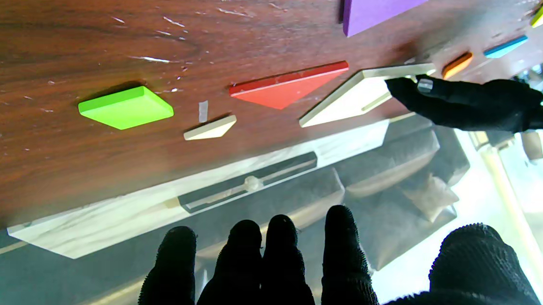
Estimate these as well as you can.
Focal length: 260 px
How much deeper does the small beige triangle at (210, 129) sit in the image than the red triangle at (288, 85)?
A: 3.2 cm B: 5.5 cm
B
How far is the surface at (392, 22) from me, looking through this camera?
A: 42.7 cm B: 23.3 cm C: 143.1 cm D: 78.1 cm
B
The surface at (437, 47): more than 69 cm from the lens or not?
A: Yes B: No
B
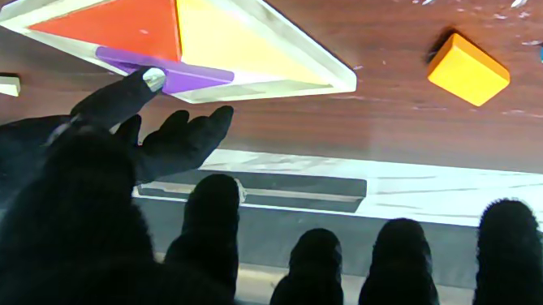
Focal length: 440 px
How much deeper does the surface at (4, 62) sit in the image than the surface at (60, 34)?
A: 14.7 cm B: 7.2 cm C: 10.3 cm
C
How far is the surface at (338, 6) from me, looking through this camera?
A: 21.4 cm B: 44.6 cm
A
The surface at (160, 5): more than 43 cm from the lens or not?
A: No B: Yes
A
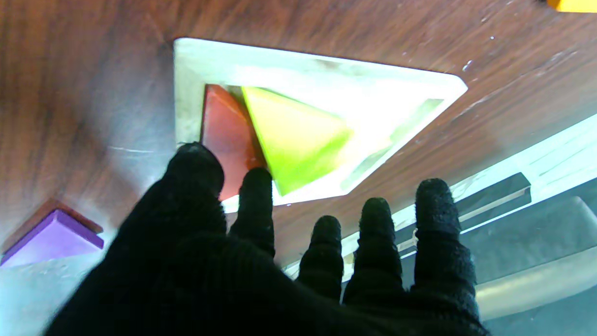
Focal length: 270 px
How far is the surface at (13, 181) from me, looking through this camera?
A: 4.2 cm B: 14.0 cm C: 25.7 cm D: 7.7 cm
B
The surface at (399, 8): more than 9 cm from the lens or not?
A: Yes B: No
A
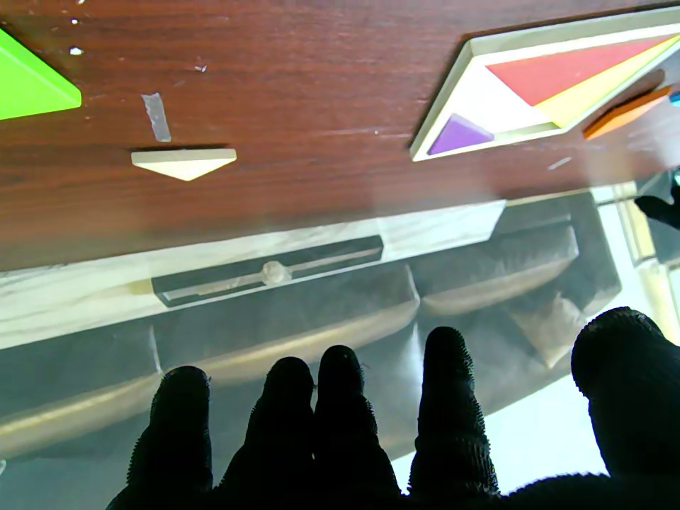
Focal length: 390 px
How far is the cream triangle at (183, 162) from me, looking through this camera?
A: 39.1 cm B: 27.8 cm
B
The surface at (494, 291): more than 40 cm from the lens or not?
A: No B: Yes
B
